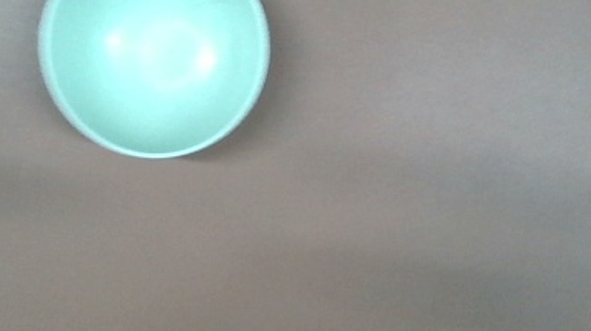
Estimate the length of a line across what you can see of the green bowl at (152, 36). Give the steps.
Actual size ≈ 13.8 cm
Edges: (39, 45), (267, 45)
Size in pixels = 267 - 39 = 228 px
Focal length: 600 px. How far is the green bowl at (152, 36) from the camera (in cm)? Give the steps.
Distance = focal length × actual size / size in pixels = 600 × 13.8 / 228 = 36.3 cm
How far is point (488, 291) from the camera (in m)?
0.441
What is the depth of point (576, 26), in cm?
42.6
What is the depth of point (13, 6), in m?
0.408
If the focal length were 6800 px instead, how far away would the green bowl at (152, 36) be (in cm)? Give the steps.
Distance = focal length × actual size / size in pixels = 6800 × 13.8 / 228 = 411.6 cm
